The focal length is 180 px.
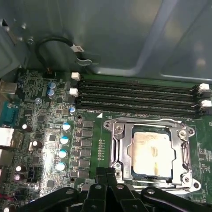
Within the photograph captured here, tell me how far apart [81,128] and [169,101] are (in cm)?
10.7

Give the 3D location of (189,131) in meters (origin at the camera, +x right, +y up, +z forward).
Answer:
(0.094, -0.029, 0.203)

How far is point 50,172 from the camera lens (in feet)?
0.572

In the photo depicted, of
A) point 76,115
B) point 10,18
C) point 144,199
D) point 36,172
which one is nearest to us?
point 144,199

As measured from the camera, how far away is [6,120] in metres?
0.179

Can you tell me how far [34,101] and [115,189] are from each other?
0.139 meters

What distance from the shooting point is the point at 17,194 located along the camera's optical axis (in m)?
0.151

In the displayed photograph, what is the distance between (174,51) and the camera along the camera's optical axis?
0.574 feet

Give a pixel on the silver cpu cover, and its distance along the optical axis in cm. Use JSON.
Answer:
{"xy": [120, 145], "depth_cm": 18.5}

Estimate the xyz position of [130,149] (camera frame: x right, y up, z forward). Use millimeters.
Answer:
(26, -45, 184)

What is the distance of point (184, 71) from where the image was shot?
0.207 metres

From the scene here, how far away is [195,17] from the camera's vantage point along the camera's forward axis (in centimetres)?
13.7

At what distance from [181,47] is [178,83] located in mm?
61

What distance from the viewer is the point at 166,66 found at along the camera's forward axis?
0.200 meters

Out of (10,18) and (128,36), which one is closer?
(10,18)

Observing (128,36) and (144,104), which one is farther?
(144,104)

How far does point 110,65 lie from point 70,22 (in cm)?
7.5

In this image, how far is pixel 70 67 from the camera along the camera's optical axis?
0.207 m
